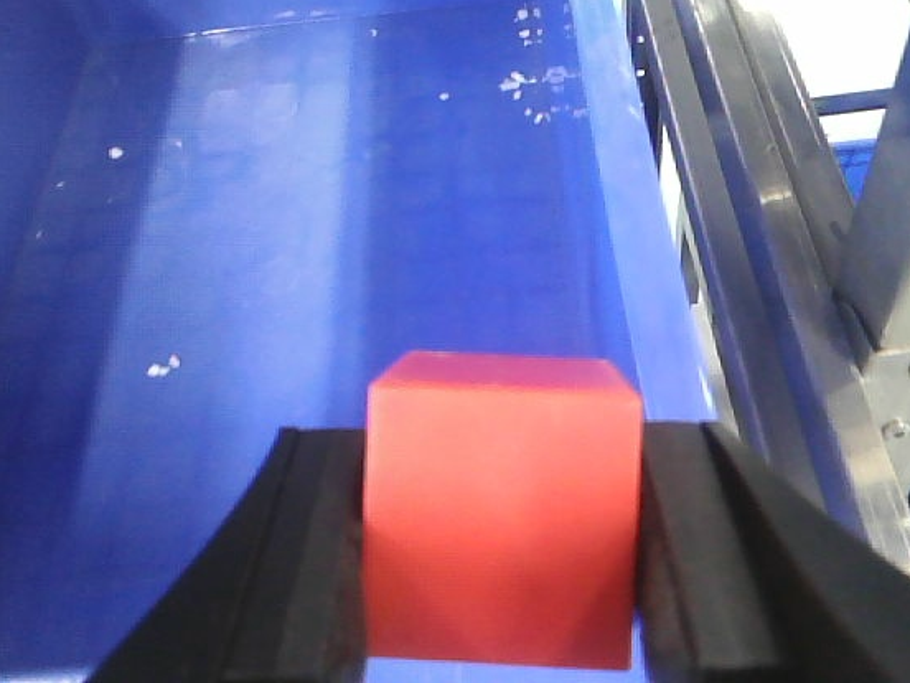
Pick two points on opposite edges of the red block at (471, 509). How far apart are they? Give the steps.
Actual span ≈ 3.3 cm
Edges: (363, 504), (638, 517)
Span in pixels = √((638 - 363)² + (517 - 504)²) = 275 px
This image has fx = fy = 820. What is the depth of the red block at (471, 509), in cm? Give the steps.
Depth = focal length × actual span / span in pixels = 820 × 3.3 / 275 = 9.8 cm
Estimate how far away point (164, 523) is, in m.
0.37
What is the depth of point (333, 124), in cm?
51.0
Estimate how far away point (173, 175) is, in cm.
49.5
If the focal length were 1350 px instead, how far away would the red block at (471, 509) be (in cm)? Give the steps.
Depth = focal length × actual span / span in pixels = 1350 × 3.3 / 275 = 16.2 cm
